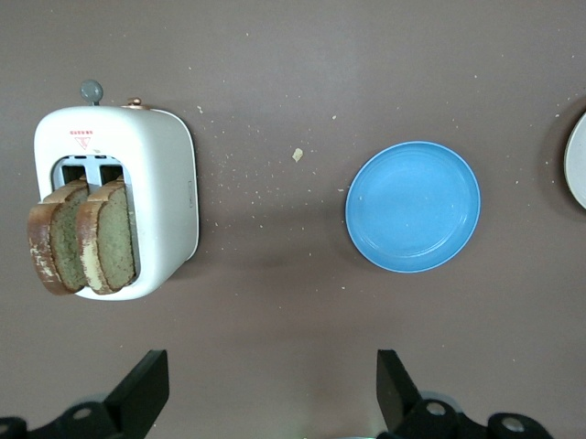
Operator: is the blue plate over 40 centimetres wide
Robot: no
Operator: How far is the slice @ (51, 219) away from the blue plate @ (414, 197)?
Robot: 45.8 centimetres
